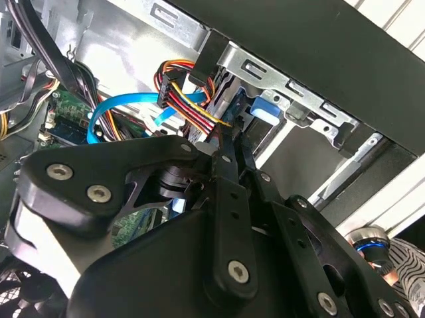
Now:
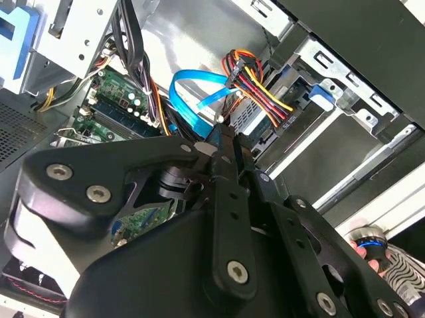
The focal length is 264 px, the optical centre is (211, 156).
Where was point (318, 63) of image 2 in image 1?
[248, 74]
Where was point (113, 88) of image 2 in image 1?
[72, 109]
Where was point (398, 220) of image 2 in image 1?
[400, 217]
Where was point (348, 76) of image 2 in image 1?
[288, 85]
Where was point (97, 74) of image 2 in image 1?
[51, 96]
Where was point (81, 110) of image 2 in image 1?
[40, 135]
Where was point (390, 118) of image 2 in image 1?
[349, 128]
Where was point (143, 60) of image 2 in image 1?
[83, 79]
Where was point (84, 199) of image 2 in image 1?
on the gripper
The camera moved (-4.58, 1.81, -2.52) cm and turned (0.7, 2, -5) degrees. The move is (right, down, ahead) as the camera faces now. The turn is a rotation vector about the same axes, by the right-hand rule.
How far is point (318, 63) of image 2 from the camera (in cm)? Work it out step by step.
Same point in image 1: (248, 74)
Lens distortion: small
With the camera's turn undone = (248, 74) rotated by (-0.7, -2, 5) degrees = (245, 81)
Disparity in x = 245 - 318 = -73 px
Pixels from centre = 245 - 211 = 34 px
Depth = (focal length * move right - pixels from centre * move ahead) / disparity = (264 * (-4.58) - 34 * (-2.52)) / (-73) = (-1209.12 - (-85.68)) / (-73) = -1123.44 / (-73) = 15.4 cm
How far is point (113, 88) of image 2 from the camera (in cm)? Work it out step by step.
Same point in image 1: (72, 109)
Lens distortion: small
With the camera's turn undone = (72, 109) rotated by (-0.7, -2, 5) degrees = (65, 99)
Disparity in x = 65 - 113 = -48 px
Pixels from centre = 65 - 211 = -146 px
Depth = (focal length * move right - pixels from centre * move ahead) / disparity = (264 * (-4.58) - (-146) * (-2.52)) / (-48) = (-1209.12 - 367.92) / (-48) = -1577.04 / (-48) = 32.9 cm
